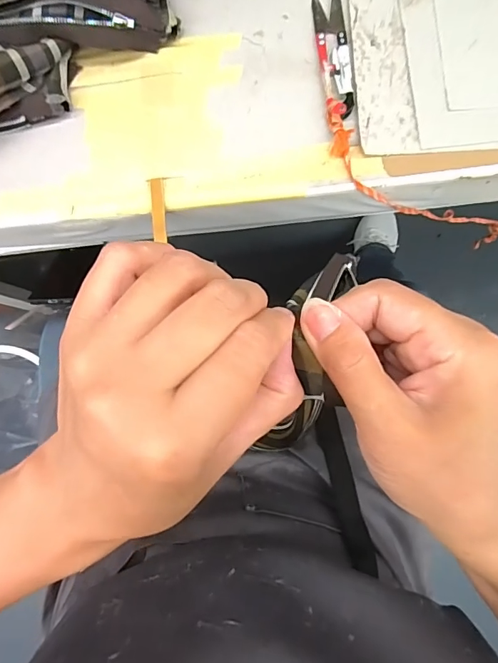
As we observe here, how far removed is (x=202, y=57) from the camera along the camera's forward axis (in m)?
0.34

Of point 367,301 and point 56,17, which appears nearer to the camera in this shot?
point 367,301

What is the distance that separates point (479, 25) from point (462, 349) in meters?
0.31

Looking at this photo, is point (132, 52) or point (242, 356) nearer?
point (242, 356)

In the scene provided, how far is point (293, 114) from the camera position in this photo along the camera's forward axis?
331 millimetres

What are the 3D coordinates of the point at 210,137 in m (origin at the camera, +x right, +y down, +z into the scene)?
(-0.029, -0.147, 0.332)

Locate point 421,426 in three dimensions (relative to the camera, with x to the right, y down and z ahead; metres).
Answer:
(0.062, 0.034, 0.160)

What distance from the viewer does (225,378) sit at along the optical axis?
138 millimetres

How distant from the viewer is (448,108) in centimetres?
32.2

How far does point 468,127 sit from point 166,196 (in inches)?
8.92

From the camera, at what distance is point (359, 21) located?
0.33 m

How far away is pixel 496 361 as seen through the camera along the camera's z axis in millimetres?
158

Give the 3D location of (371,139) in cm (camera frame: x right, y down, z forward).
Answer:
(9.0, -14.1, 32.2)

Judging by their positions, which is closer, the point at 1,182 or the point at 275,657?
the point at 275,657

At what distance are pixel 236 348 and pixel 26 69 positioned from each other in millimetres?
297

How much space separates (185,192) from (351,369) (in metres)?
0.22

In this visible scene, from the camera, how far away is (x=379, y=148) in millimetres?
323

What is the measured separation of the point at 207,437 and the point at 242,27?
33.6cm

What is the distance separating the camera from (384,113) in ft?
1.06

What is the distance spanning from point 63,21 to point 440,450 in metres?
0.36

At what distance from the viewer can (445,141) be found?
1.052ft

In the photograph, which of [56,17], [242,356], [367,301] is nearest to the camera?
[242,356]

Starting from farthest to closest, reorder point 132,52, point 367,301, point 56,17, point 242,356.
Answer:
point 132,52 > point 56,17 > point 367,301 > point 242,356
